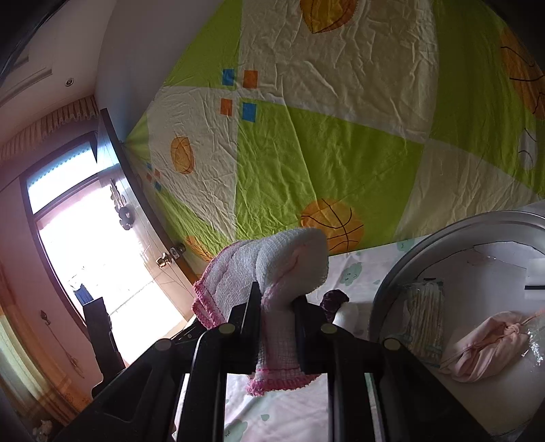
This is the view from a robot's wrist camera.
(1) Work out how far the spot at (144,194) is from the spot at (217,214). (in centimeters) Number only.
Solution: 52.2
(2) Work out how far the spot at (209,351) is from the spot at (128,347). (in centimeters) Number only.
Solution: 335.0
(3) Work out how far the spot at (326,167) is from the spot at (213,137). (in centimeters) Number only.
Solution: 28.7
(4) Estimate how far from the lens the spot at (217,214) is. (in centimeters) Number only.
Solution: 61.2
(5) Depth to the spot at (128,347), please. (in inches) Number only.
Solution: 84.1
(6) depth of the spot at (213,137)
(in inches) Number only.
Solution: 18.0
